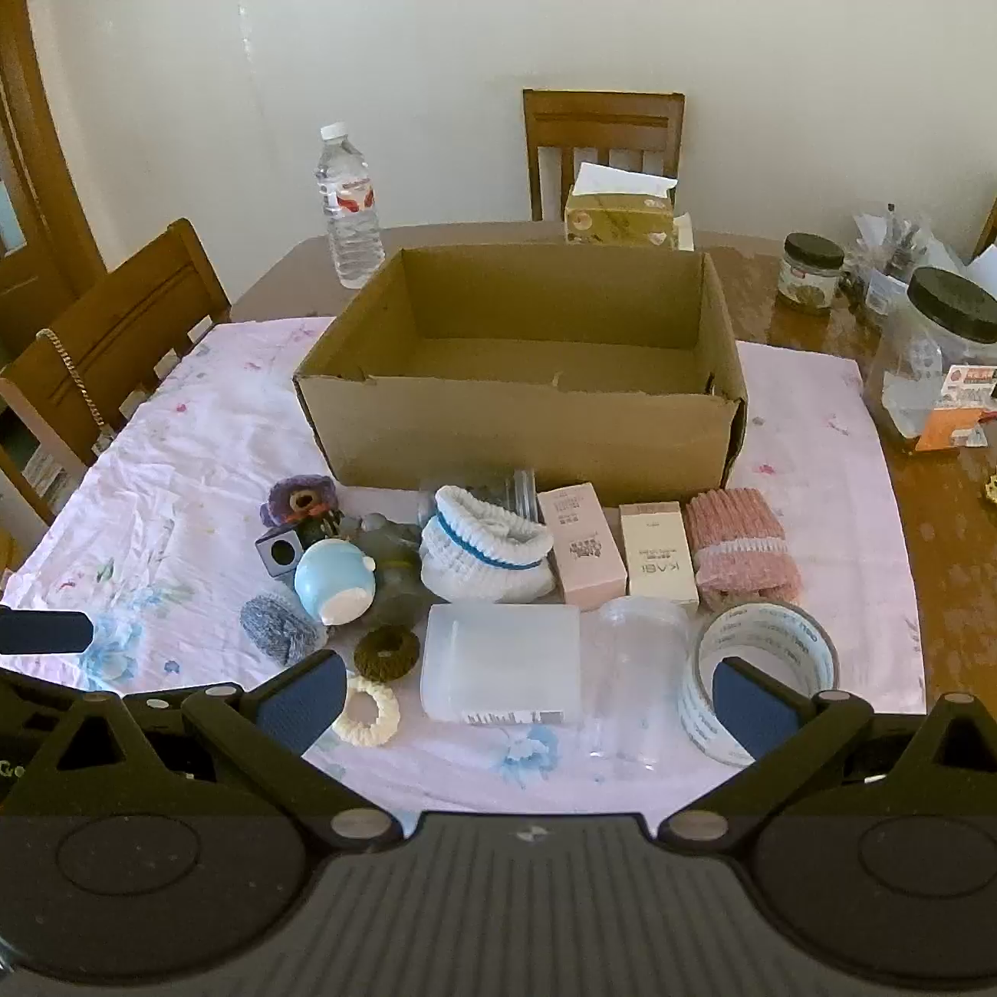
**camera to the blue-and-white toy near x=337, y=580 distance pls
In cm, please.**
The blue-and-white toy near x=337, y=580 sits about 30.7cm away.

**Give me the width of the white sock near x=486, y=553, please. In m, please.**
Roughly 0.075m.

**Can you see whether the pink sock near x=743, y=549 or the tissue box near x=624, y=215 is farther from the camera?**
I'd go with the tissue box.

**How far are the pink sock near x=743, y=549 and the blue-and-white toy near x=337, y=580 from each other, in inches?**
9.6in

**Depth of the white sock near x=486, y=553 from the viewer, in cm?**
The white sock near x=486, y=553 sits about 30.3cm away.

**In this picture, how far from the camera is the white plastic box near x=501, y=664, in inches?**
Estimated at 11.8in.

